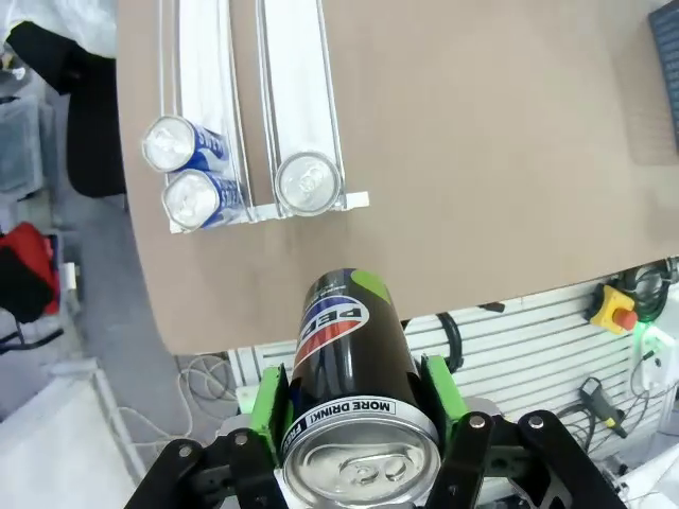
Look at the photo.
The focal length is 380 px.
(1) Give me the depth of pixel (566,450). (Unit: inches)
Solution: 3
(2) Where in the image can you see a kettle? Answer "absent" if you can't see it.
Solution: absent
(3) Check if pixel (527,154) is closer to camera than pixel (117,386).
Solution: Yep.
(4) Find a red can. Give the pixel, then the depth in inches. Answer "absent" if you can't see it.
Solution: absent
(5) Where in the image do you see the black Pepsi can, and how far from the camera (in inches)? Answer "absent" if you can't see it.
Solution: (357,382), 5 in
